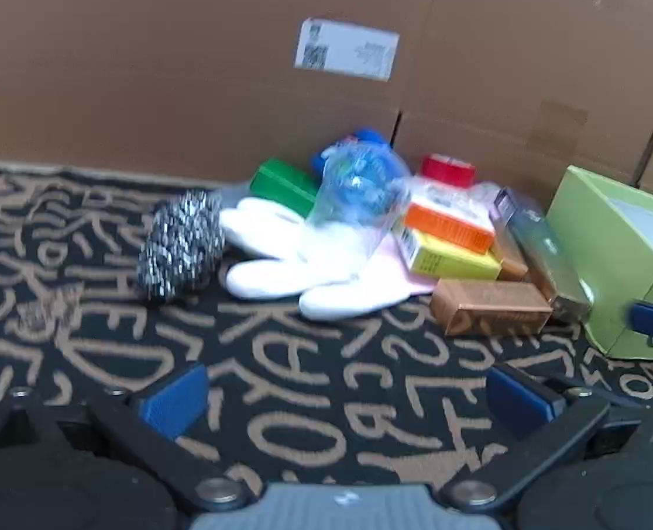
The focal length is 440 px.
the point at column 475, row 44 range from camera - 13 inches
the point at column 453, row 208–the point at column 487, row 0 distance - 8 inches
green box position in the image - column 282, row 184
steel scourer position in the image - column 183, row 242
